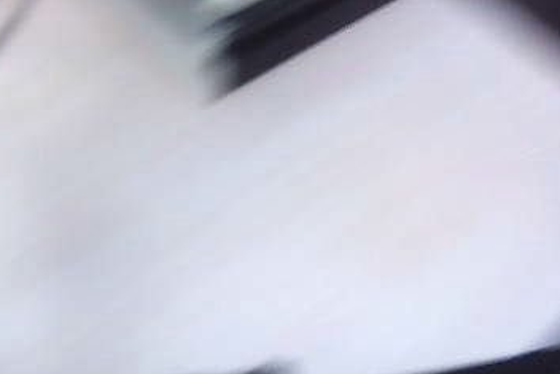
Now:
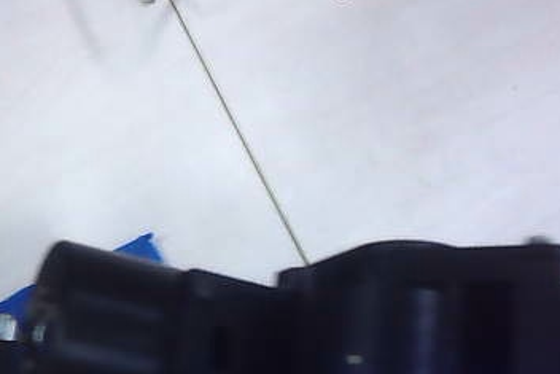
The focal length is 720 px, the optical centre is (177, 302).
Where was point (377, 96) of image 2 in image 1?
[80, 322]
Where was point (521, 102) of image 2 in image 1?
[196, 311]
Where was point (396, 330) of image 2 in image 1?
moved
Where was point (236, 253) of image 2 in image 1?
out of view
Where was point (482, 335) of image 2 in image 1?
moved
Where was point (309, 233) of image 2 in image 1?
out of view
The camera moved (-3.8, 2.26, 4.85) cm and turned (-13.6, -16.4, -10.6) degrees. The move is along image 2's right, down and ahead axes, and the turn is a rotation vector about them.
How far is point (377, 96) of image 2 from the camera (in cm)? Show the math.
Same point in image 1: (80, 322)
Lens distortion: small
With the camera's turn undone = (80, 322) rotated by (13.6, 16.4, 10.6) degrees = (302, 149)
Parallax in x = 302 - 377 = -75 px
Pixels from centre = 302 - 177 = 125 px
Depth = (focal length × move right - pixels from centre × move ahead) / parallax = (720 × (-3.8) - 125 × 4.85) / (-75) = (-2736 - 606.25) / (-75) = -3342.25 / (-75) = 44.6 cm
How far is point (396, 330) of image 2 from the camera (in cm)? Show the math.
Same point in image 1: it moved, so can't triangulate
Estimated depth ≈ 17.5 cm
